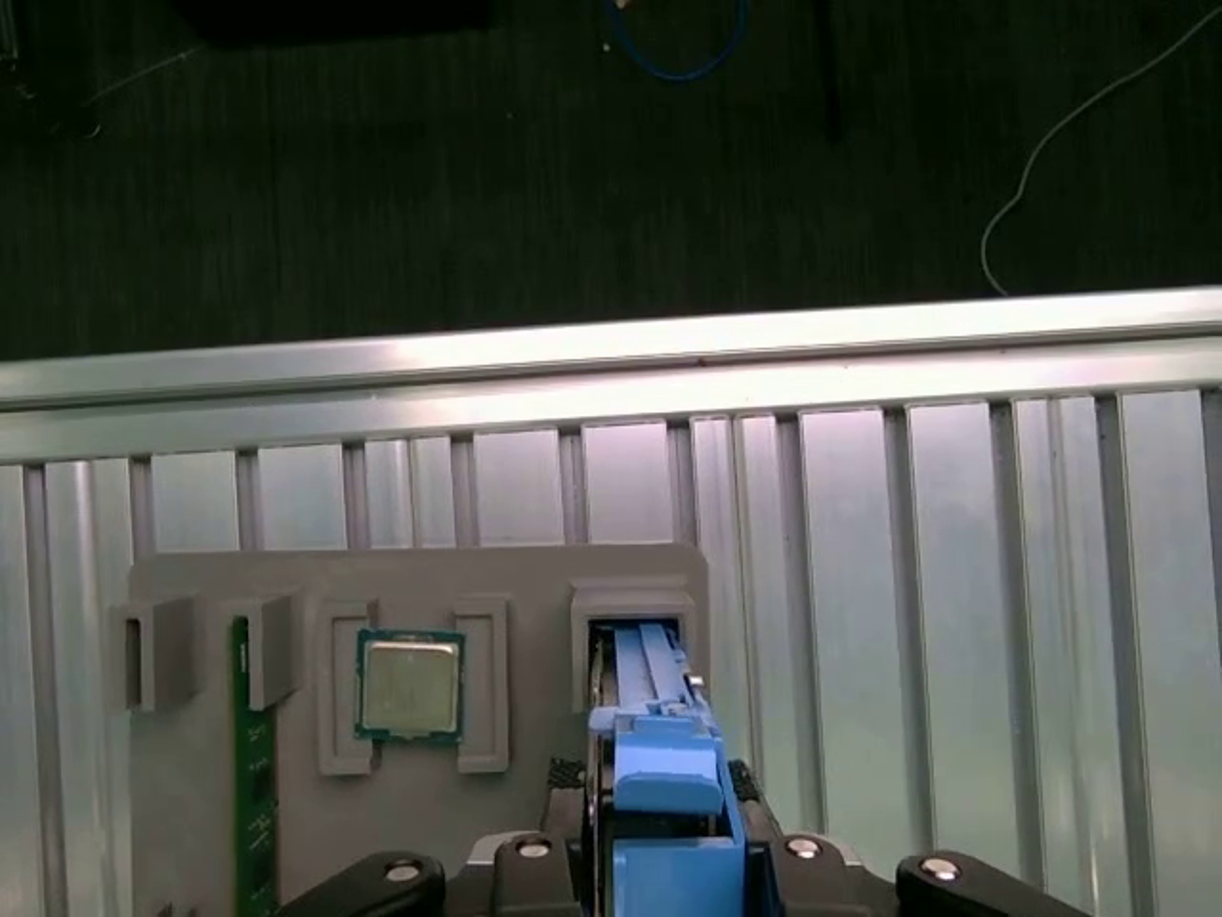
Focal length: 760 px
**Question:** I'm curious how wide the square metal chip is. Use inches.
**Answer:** 1.4

